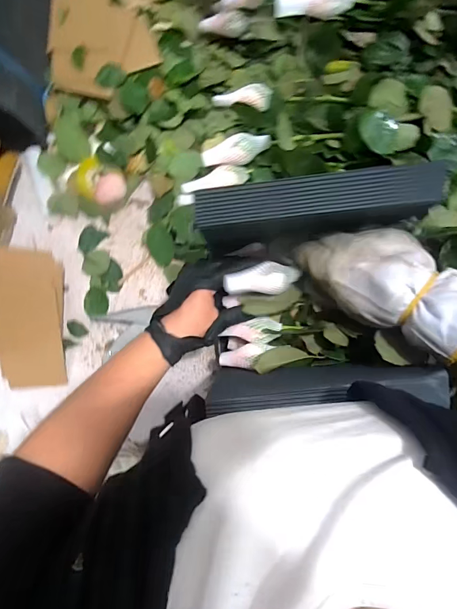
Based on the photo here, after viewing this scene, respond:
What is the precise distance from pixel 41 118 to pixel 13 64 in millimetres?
65

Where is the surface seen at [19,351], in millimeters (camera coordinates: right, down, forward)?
(-290, 65, 502)

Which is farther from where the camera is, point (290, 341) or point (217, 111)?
point (217, 111)

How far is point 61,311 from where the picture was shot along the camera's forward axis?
1.645ft

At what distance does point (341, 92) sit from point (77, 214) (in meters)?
0.394

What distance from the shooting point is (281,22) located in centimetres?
46.1

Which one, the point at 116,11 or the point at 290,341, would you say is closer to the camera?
the point at 290,341

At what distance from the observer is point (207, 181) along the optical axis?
1.532 ft

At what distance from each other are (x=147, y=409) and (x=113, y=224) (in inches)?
10.48

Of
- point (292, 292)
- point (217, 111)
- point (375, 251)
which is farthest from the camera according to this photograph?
point (217, 111)

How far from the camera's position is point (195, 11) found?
20.08 inches

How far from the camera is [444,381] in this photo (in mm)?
314

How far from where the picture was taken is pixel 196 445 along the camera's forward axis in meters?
0.218

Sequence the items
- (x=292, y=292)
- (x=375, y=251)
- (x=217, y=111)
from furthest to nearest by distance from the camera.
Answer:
(x=217, y=111) > (x=292, y=292) > (x=375, y=251)

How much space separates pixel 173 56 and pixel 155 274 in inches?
12.16

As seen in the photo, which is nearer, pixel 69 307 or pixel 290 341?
pixel 290 341

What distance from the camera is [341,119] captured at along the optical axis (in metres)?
0.446

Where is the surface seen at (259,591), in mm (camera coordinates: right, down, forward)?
(13, 121, 153)

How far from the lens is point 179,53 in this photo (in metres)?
0.513

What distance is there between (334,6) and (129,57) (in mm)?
276

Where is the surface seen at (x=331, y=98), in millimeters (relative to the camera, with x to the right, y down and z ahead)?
(130, -260, 457)

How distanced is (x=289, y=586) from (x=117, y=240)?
18.09 inches

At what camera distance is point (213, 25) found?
0.483 m
